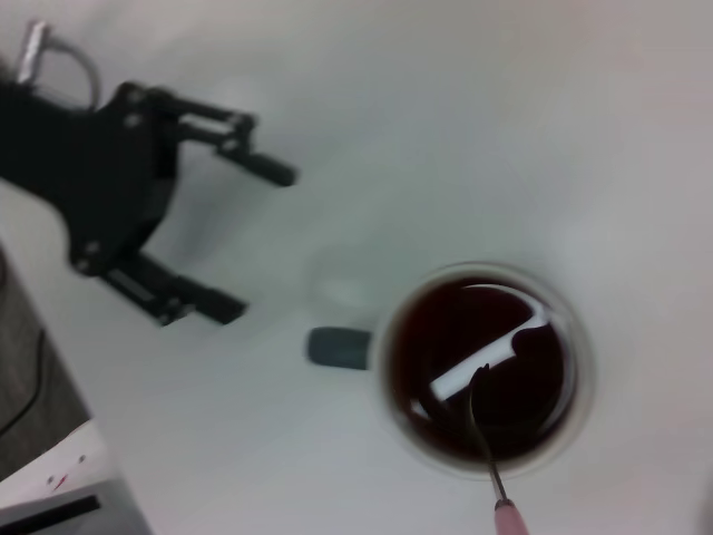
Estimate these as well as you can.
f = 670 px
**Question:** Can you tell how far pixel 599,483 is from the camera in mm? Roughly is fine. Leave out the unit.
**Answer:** 314

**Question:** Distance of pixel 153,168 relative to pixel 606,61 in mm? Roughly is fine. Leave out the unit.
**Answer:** 221

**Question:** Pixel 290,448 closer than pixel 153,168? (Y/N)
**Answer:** N.

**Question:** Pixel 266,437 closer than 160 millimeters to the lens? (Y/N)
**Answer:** N.

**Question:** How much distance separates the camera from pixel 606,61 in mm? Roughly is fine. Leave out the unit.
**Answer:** 334

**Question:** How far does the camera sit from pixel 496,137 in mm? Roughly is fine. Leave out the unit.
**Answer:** 342

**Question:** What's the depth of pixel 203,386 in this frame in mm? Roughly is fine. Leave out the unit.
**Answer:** 363

